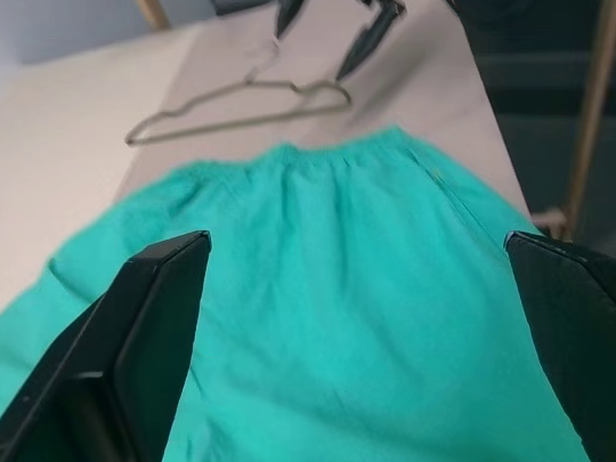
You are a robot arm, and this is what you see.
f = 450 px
How far does the camera sit from the spot at pixel column 156, row 377? Use centimeters. Say it as you would aloud.
seven centimetres
Is the spot at pixel column 217, row 349 more distant from the camera than 42 centimetres?
no
In three-dimensional space, how far apart are the spot at pixel column 217, row 349 and the spot at pixel column 151, row 6? Use centimeters. Say it as you would aloud.
seventy centimetres
What's the camera's distance to the spot at pixel column 157, row 224? Use centimeters. Say it as you would aloud.
thirty-nine centimetres
Estimate the distance from the camera to the spot at pixel column 380, row 262. Use centimeters. Say it as you would aloud.
thirty centimetres
Check whether the distance from the camera to the spot at pixel column 418, row 415 is below 17 centimetres.
no
